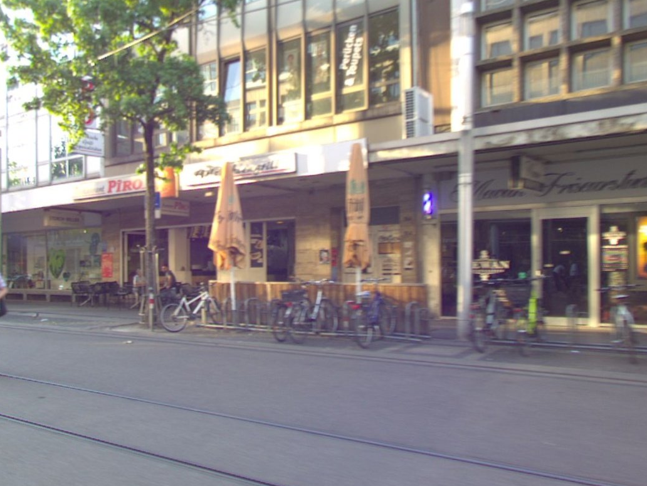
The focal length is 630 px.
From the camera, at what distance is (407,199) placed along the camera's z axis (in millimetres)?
15417

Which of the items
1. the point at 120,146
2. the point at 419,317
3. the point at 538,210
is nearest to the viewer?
the point at 419,317

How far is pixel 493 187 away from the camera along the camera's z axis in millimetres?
14458

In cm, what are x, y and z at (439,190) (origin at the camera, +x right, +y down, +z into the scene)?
(262, -118, 1506)

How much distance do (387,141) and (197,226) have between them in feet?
26.9

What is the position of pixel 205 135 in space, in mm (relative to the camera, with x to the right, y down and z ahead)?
(-3786, -3336, 19827)

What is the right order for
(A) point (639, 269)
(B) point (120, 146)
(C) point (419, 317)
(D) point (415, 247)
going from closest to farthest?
(C) point (419, 317) → (A) point (639, 269) → (D) point (415, 247) → (B) point (120, 146)

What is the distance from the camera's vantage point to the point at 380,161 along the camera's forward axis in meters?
12.9

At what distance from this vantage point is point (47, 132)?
2355 centimetres

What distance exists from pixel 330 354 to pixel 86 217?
1530 cm

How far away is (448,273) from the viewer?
49.7 feet

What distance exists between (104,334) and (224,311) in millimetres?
2727

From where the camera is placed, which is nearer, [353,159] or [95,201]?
[353,159]

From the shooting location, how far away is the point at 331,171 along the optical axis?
13.4 m

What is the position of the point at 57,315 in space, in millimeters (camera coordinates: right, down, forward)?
(-8042, 2130, 18030)

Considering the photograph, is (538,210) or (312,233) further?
(312,233)

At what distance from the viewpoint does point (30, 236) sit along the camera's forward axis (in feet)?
87.6

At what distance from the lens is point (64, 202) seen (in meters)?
18.5

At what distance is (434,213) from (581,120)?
4619mm

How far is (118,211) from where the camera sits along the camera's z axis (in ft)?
68.7

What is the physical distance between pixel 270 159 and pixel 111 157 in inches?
381

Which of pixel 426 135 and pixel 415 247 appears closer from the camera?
pixel 426 135

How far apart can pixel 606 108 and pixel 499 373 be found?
4.93m
